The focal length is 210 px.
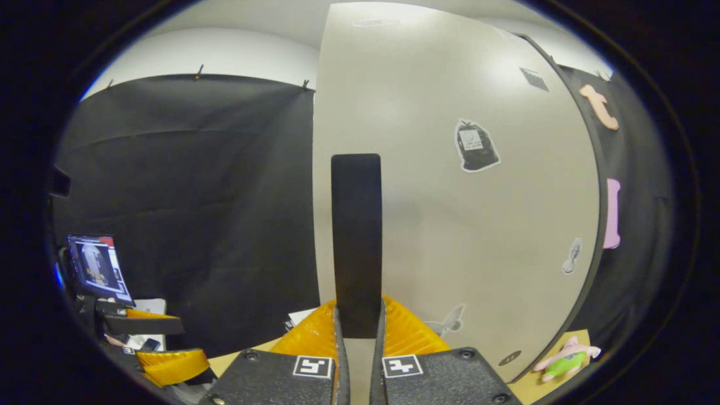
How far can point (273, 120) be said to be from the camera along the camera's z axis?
1.039m

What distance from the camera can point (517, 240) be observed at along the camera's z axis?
12.5 centimetres

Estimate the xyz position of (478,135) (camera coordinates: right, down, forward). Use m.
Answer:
(0.095, -0.063, 0.141)

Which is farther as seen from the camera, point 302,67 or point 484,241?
point 302,67

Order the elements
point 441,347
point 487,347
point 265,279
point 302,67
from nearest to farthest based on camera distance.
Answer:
point 441,347
point 487,347
point 265,279
point 302,67

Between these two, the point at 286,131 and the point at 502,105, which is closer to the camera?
the point at 502,105

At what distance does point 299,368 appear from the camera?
0.054m

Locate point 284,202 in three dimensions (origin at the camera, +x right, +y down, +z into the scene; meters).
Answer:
(-0.401, -0.005, 1.069)

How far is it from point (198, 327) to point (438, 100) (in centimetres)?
137.3

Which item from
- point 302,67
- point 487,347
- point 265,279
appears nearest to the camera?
point 487,347

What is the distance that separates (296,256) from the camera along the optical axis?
1.084 meters

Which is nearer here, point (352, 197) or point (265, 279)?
point (352, 197)

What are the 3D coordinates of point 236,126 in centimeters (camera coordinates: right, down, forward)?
(-67.2, -49.6, 93.3)

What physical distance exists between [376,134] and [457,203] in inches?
3.73

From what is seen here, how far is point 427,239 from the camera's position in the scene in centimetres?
15.5

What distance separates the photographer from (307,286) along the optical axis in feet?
3.635

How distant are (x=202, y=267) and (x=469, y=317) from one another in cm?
114.5

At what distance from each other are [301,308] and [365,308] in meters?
1.170

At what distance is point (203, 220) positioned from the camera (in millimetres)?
850

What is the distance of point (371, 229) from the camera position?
0.399 ft

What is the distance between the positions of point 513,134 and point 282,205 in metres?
1.080

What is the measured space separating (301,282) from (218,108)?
1.243 m

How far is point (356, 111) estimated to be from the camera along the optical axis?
7.09 inches
